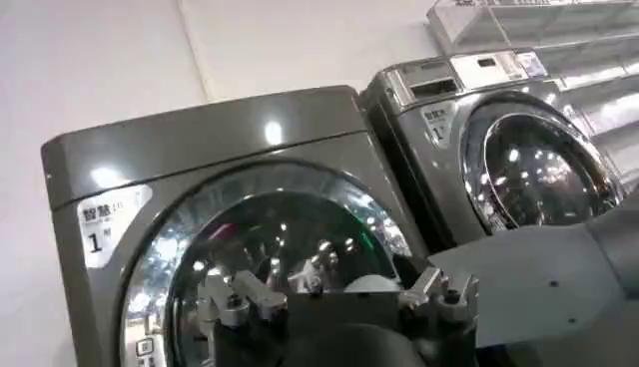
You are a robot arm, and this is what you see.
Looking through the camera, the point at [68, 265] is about 0.559m away.
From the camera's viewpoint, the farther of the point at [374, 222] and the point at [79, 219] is the point at [374, 222].
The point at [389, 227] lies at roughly 0.706m from the camera.
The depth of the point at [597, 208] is 0.970m.
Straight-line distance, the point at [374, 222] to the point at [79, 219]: 0.556m.
